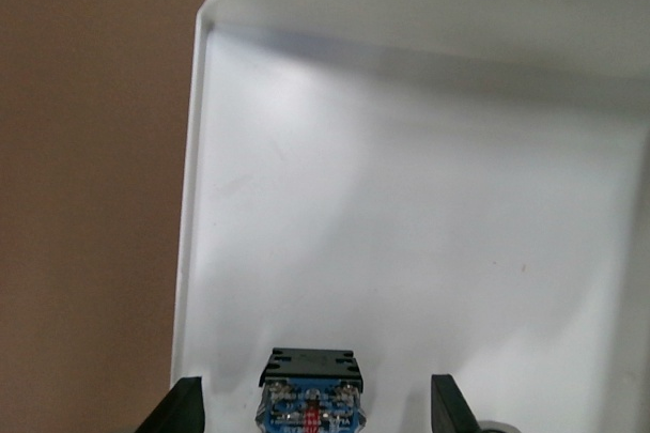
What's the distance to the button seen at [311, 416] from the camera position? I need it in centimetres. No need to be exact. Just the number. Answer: 14
